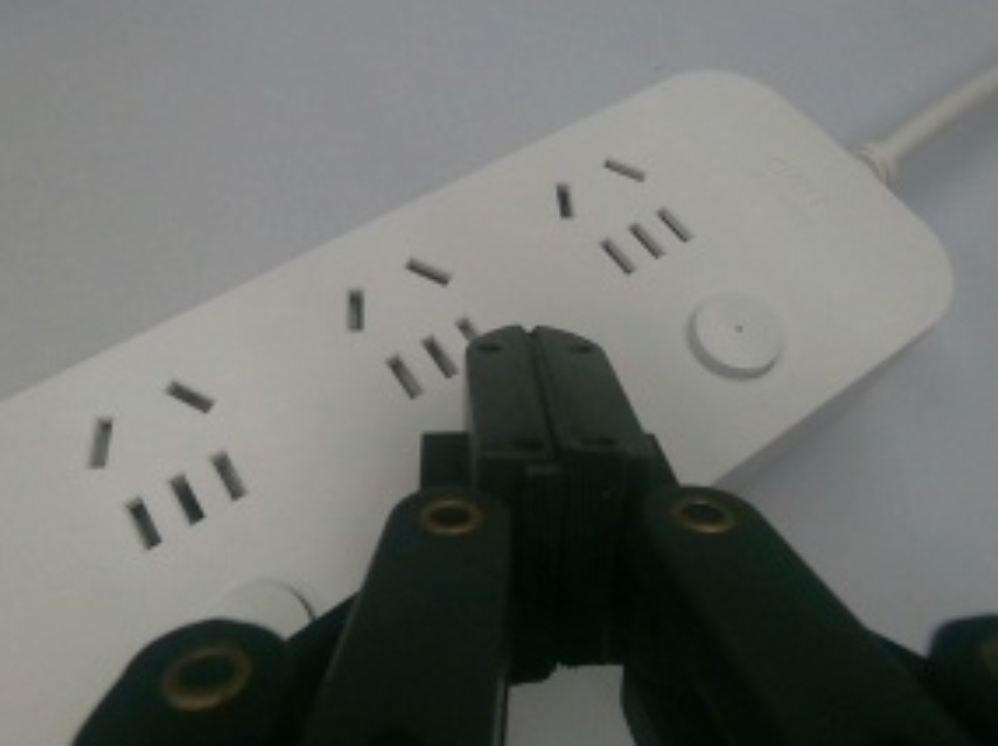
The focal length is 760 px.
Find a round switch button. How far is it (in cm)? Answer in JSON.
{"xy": [737, 334], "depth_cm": 12.1}
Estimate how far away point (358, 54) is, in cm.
19.6
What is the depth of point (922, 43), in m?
0.205
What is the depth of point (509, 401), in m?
0.082
